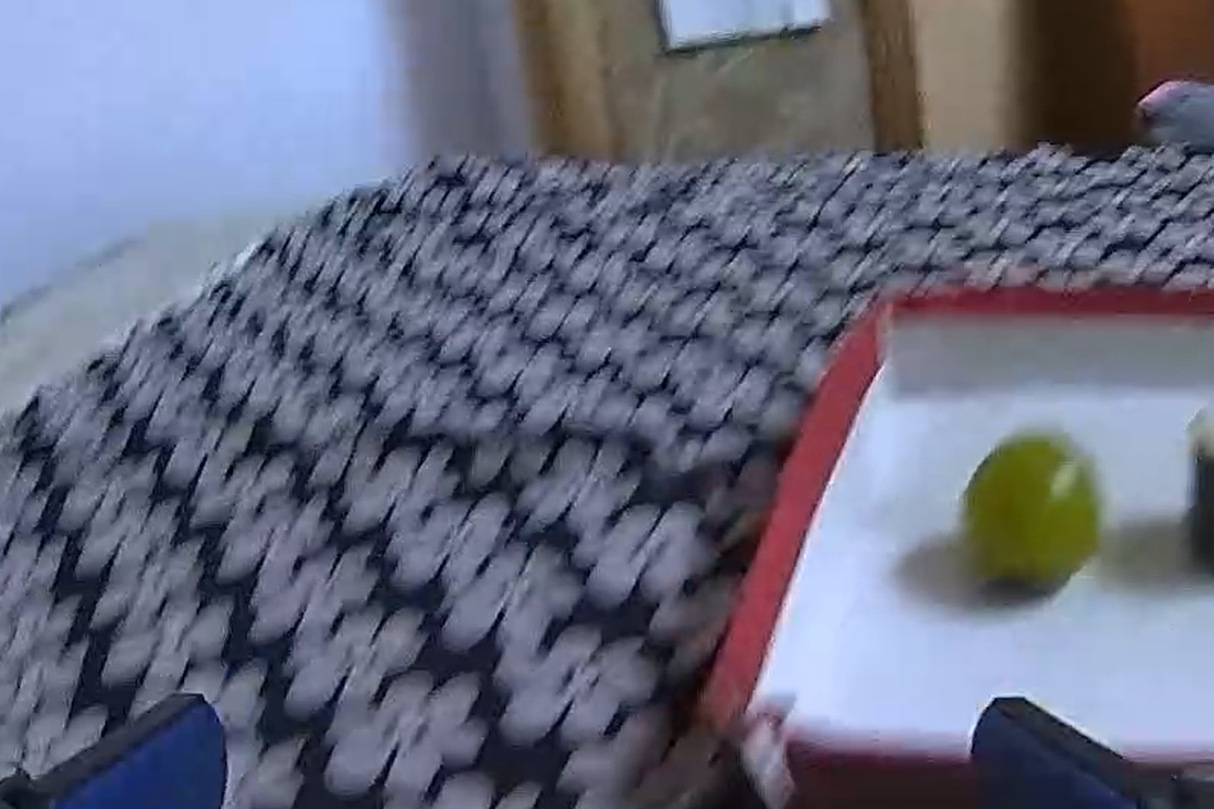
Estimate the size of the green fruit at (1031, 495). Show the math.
Real size ≈ 3.5 cm
Edges: (1031, 434), (1031, 587)
Size in the image = 587 - 434 = 153 px
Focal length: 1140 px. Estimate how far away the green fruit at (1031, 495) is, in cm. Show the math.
Distance = focal length * real size / size in the image = 1140 * 3.5 / 153 = 26.1 cm
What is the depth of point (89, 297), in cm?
66.0
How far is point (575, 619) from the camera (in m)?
0.275
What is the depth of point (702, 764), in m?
0.220
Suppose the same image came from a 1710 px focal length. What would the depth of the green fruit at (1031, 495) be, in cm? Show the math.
Distance = focal length * real size / size in the image = 1710 * 3.5 / 153 = 39.1 cm
